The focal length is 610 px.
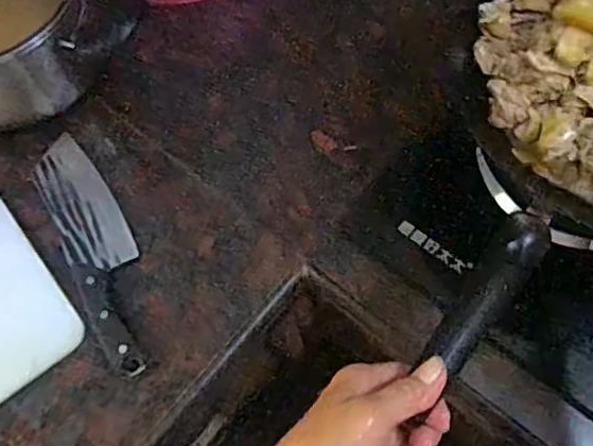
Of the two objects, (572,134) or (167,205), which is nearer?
(572,134)

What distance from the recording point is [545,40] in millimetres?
519

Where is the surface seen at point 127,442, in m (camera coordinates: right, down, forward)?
(-0.142, 0.187, 0.588)

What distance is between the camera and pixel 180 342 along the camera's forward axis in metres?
0.61

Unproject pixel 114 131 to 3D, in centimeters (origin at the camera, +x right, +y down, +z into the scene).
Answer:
(-20.2, -10.6, 72.0)

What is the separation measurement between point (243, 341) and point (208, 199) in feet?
0.53

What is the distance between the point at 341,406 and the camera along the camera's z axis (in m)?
0.37

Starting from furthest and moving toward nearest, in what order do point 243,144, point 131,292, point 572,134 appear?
point 243,144 → point 131,292 → point 572,134

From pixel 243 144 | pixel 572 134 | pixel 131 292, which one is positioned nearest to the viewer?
pixel 572 134

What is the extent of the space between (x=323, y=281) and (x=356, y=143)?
0.517 ft

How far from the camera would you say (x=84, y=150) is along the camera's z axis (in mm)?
714

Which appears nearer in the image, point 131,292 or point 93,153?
point 131,292

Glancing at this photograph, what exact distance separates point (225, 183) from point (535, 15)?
0.37 m

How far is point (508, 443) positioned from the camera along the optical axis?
1.18 metres

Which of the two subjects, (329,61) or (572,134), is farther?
(329,61)

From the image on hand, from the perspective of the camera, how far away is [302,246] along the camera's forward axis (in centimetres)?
64.5

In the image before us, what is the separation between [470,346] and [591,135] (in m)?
0.25

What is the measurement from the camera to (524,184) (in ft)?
1.95

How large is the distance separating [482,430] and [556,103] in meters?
0.84

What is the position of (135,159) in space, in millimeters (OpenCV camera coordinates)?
(-175, -73, 709)

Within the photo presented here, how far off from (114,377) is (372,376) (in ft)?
0.95

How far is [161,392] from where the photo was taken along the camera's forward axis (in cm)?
59.9

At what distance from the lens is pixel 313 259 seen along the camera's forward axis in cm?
63.8
